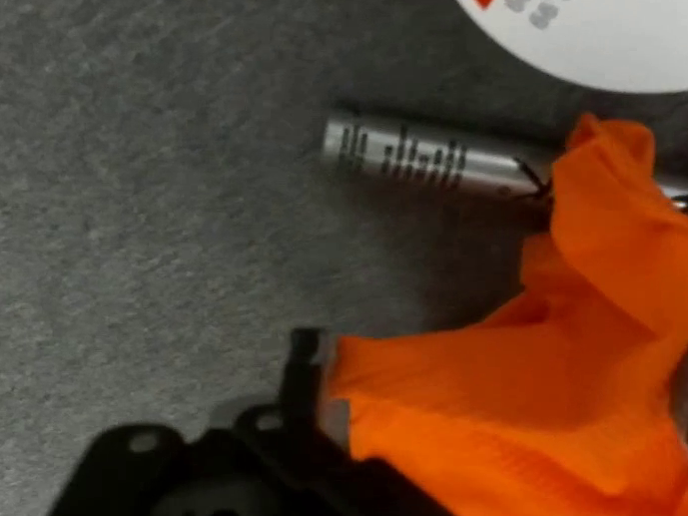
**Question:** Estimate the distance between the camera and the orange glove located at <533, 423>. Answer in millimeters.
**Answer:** Maybe 149 mm.

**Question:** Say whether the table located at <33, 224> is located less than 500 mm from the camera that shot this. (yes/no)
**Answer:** Yes.

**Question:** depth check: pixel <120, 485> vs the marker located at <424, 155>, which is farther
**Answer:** I'd go with the marker located at <424, 155>.

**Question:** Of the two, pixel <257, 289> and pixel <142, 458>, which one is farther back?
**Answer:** Pixel <257, 289> is farther.

